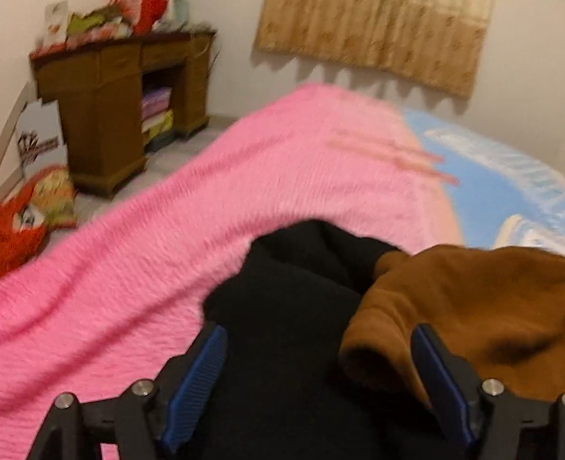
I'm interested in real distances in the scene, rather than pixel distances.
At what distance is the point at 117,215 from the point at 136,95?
132.1cm

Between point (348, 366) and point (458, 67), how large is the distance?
216.0 cm

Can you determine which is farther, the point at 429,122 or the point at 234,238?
the point at 429,122

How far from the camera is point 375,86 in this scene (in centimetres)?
183.1

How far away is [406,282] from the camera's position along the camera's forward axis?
0.497ft

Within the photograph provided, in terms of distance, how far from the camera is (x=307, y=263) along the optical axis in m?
0.219

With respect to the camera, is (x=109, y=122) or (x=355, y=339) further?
(x=109, y=122)

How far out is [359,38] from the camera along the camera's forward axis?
1.616m

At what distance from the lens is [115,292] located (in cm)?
21.4

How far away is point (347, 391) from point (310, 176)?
33.5cm

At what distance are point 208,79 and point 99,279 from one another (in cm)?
222.9

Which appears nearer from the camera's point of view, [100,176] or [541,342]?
[541,342]

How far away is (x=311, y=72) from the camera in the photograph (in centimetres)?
188.8

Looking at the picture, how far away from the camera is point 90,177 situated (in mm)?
1327

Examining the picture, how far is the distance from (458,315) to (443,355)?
3.08 inches

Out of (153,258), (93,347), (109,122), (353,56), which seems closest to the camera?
(93,347)

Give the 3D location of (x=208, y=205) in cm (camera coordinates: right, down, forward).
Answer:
(-8.4, -2.9, 33.2)

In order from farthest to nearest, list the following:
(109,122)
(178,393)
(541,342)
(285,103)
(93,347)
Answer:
(109,122), (285,103), (93,347), (541,342), (178,393)

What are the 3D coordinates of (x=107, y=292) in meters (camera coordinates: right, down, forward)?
(-0.148, 0.049, 0.214)

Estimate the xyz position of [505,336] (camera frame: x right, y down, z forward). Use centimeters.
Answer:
(12.3, 5.9, 12.3)

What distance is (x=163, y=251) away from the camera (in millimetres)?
258

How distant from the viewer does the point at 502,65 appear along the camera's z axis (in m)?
1.415

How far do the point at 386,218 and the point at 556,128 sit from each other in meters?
2.399
